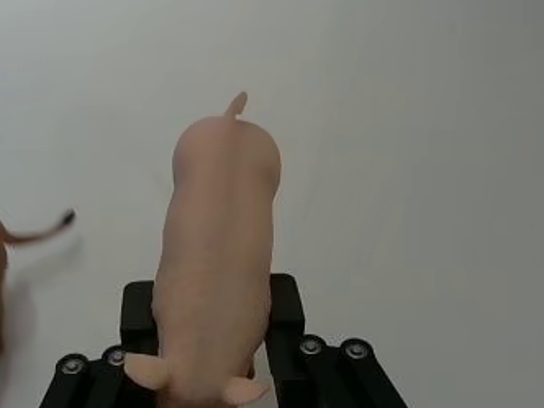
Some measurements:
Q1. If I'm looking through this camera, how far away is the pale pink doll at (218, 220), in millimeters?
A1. 162 mm

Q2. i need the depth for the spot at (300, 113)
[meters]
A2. 0.321 m

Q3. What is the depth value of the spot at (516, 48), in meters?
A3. 0.399 m

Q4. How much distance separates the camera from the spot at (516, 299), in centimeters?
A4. 27.4 cm

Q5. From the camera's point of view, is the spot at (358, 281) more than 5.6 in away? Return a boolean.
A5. true

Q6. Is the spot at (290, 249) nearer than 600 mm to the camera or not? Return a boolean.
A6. true

